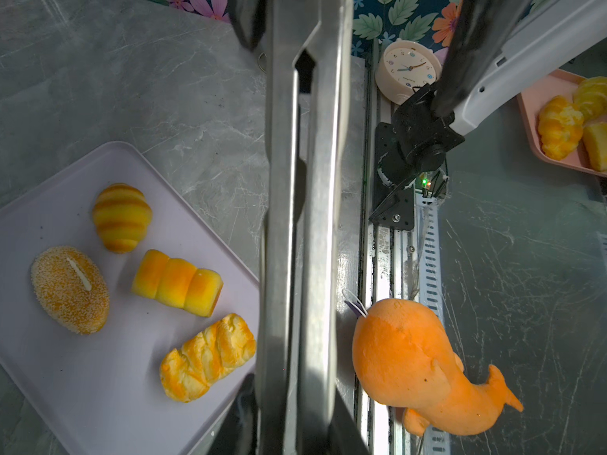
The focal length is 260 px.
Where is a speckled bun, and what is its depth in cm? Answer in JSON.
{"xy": [70, 289], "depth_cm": 29.6}
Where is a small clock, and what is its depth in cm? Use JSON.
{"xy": [407, 69], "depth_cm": 51.1}
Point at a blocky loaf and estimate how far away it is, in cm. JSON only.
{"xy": [177, 282], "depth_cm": 29.6}
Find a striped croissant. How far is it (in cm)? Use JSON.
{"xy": [122, 217], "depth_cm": 33.5}
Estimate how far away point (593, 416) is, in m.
0.400
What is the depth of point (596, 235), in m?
0.507
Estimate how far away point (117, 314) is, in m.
0.340
